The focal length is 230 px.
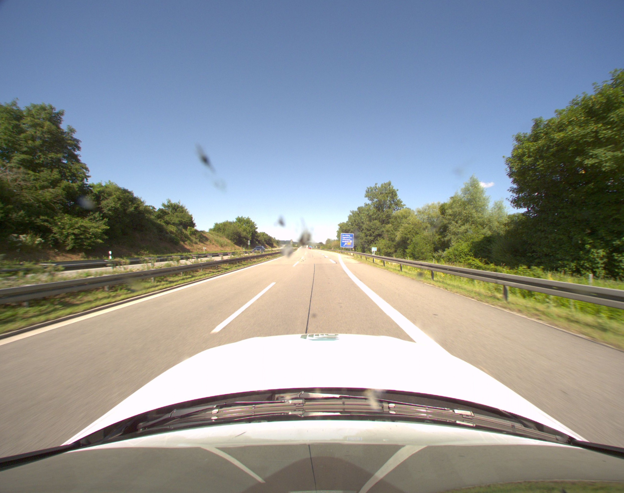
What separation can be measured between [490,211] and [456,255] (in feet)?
30.2

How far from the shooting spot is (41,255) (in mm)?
20039

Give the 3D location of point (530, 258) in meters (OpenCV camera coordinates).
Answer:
(18.80, 1.15, 20.52)

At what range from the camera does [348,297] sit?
22.9 feet

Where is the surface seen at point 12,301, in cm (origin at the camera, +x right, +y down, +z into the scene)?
(-621, 113, 476)

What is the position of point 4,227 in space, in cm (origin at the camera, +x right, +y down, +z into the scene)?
(-2585, -147, 1936)

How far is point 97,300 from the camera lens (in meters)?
6.41

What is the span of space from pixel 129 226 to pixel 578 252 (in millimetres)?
47405

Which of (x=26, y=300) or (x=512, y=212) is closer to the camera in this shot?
(x=26, y=300)

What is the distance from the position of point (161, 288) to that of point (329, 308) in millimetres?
6820

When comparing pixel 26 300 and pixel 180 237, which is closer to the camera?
pixel 26 300

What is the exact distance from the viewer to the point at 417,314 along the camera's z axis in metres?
5.09

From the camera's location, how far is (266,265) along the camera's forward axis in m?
20.2

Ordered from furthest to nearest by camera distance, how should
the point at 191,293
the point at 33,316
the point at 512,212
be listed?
the point at 512,212 → the point at 191,293 → the point at 33,316

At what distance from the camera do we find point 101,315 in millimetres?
5671

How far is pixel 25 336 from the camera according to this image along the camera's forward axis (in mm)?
4346

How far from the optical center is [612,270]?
564 inches

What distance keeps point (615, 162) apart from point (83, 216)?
45369 mm

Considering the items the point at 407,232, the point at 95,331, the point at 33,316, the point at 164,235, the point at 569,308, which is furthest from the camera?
the point at 407,232

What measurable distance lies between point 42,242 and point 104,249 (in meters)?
6.73

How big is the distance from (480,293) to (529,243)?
822 inches

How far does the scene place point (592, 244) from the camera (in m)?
15.1

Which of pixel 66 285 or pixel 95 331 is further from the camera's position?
pixel 66 285
